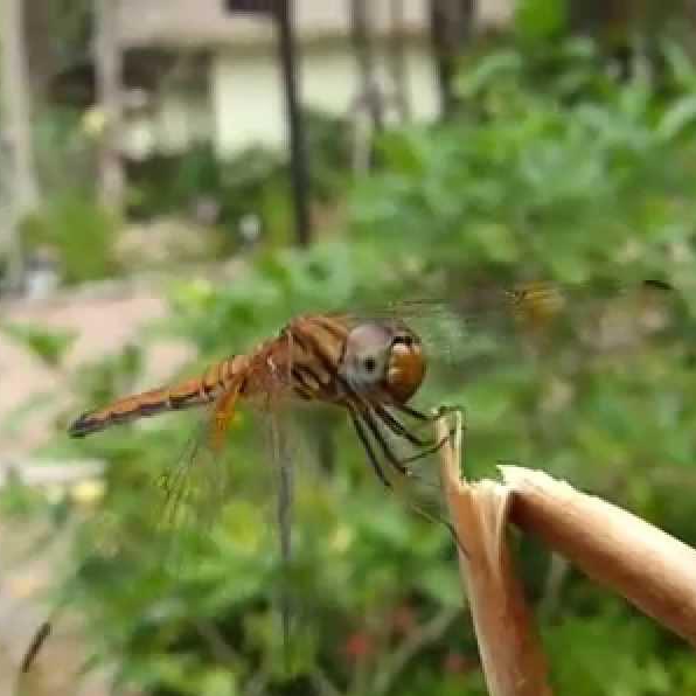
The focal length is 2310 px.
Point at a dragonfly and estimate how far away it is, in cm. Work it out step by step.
Location: (273, 383)
Endpoints: (18, 675), (542, 285)
Span in the image = sqrt((542 - 18)^2 + (675 - 285)^2) = 653 px
Actual span ≈ 6.2 cm
Depth = focal length * actual span / span in the image = 2310 * 6.2 / 653 = 21.9 cm
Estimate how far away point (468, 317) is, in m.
0.227
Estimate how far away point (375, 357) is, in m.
0.199
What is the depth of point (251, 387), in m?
0.222
